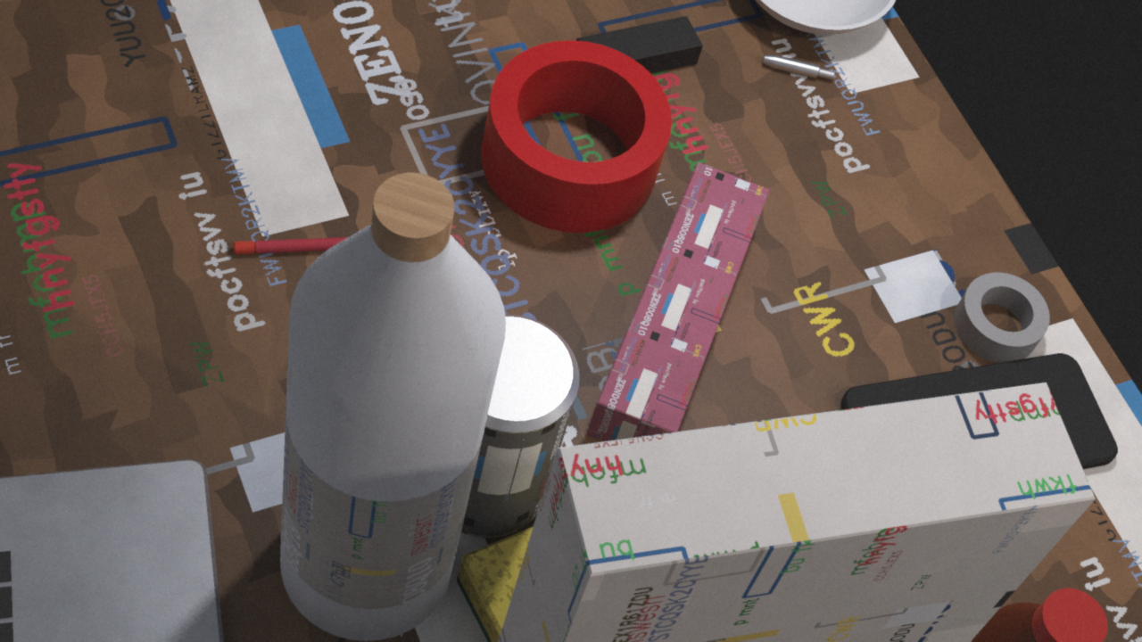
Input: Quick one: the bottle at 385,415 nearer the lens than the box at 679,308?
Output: yes
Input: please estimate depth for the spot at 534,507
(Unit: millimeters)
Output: 924 millimetres
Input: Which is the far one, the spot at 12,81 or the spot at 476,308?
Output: the spot at 12,81
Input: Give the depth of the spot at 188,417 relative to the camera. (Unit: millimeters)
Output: 944 millimetres
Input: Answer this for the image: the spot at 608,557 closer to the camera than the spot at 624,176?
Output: yes
